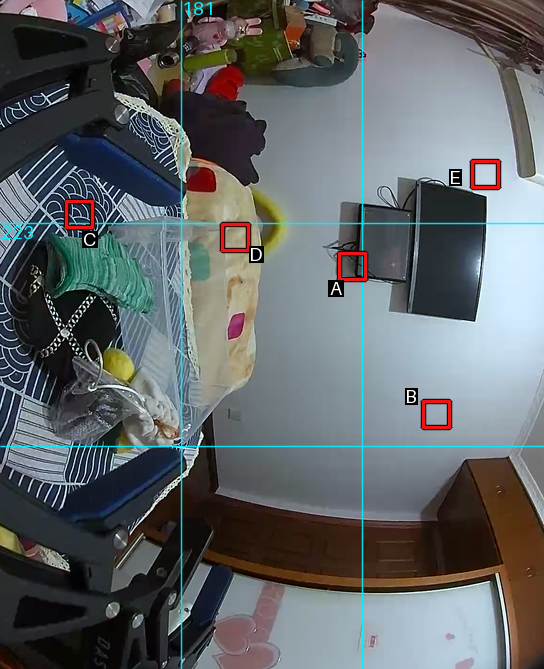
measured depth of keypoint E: 117 centimetres
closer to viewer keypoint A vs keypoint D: keypoint D
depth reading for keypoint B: 169 centimetres
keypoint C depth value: 22 centimetres
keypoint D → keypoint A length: 95 centimetres
